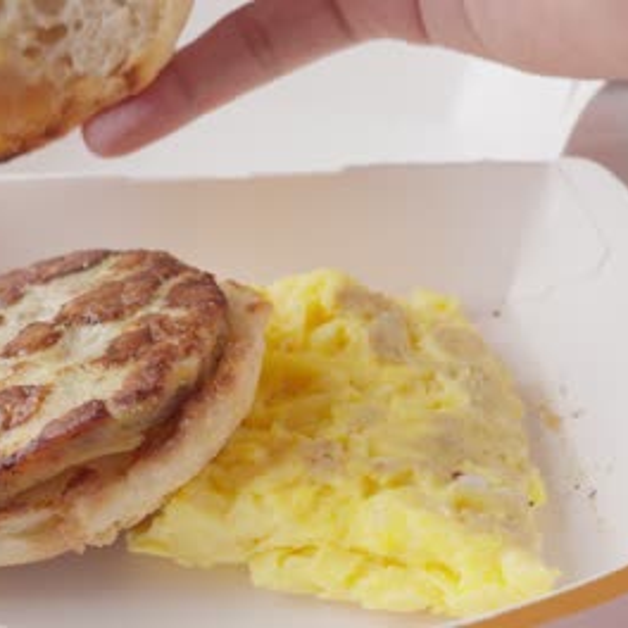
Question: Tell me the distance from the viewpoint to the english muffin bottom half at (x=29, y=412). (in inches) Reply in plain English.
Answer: That's 12.3 inches.

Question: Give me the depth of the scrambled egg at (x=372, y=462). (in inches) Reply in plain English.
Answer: That's 13.1 inches.

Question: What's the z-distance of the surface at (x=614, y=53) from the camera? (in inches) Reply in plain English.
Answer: Somewhere near 13.4 inches.

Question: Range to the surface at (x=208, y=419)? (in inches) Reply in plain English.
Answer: Close to 12.5 inches.

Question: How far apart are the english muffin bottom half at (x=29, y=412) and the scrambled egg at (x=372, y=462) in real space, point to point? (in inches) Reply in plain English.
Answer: Estimated: 2.7 inches.

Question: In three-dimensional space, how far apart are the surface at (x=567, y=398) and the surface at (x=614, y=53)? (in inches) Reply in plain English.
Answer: Around 3.1 inches, point to point.

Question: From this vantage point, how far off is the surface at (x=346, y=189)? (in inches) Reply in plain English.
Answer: The camera is 16.3 inches from the surface at (x=346, y=189).

